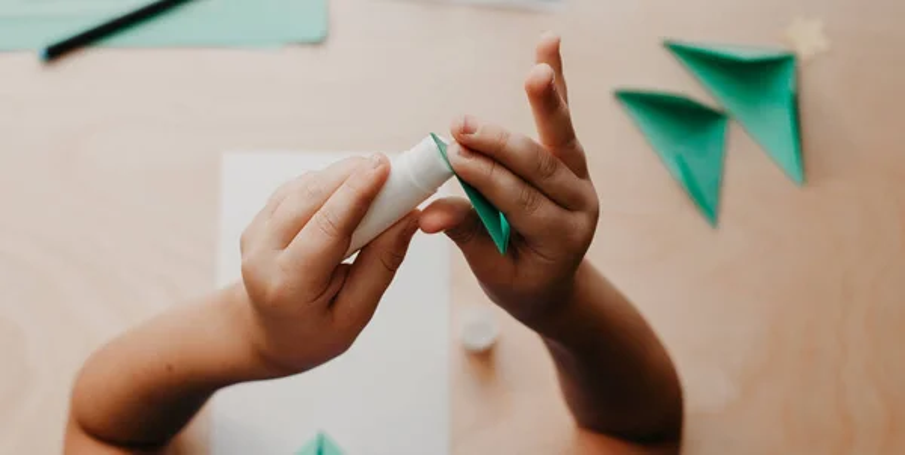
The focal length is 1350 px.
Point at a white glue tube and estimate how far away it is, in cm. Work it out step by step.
Location: (403, 190)
Opposite edges: (346, 256), (438, 148)
Size in pixels = sqrt((438 - 346)**2 + (256 - 148)**2) = 142 px
Real size ~ 5.8 cm
Distance = focal length * real size / size in pixels = 1350 * 5.8 / 142 = 55.1 cm
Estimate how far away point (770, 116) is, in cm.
80.8
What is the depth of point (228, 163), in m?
0.75
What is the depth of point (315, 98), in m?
0.77
